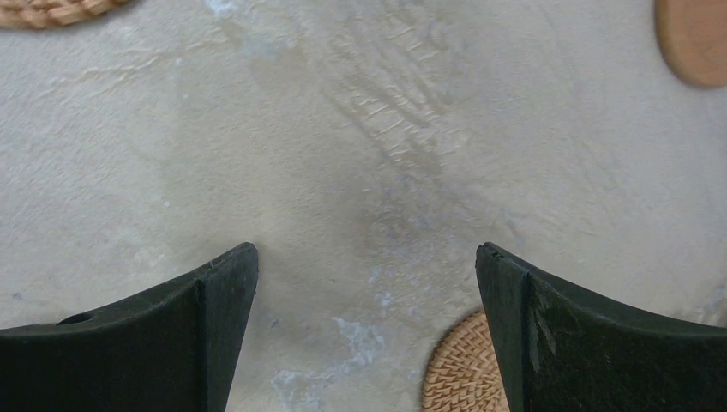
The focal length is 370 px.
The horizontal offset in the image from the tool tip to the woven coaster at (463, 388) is 2 inches right.
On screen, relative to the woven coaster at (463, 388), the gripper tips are higher.
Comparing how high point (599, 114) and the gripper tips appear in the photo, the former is higher.
